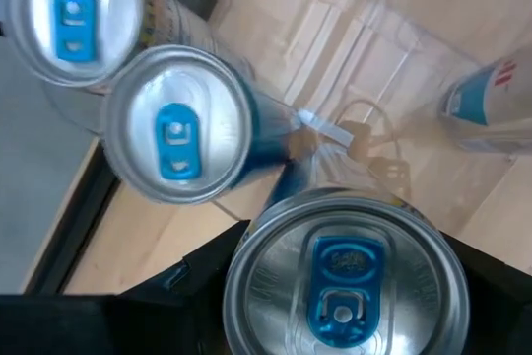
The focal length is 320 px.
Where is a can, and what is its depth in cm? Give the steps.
Pixel: (347, 282)
Edge pixels: (237, 249), (450, 248)
Span in the image = sqrt((450 - 237)**2 + (249 - 248)**2) = 213 px
Real span ~ 4.5 cm
Depth = focal length * real span / span in the image = 320 * 4.5 / 213 = 6.8 cm
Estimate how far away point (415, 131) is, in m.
0.226
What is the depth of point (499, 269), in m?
0.070
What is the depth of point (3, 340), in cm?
3.7
